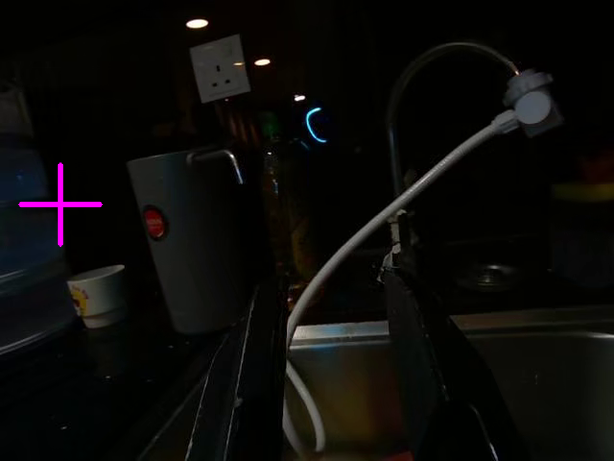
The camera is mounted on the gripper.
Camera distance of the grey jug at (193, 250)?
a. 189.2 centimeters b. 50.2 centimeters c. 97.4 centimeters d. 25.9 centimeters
b
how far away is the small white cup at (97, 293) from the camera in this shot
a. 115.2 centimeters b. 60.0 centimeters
b
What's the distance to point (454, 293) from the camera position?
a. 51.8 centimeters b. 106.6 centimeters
a
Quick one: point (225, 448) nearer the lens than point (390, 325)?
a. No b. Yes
b
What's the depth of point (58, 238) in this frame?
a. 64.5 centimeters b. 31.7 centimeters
a
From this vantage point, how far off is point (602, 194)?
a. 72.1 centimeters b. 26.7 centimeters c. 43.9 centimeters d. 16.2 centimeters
c
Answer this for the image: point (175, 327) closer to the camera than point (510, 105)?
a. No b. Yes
a
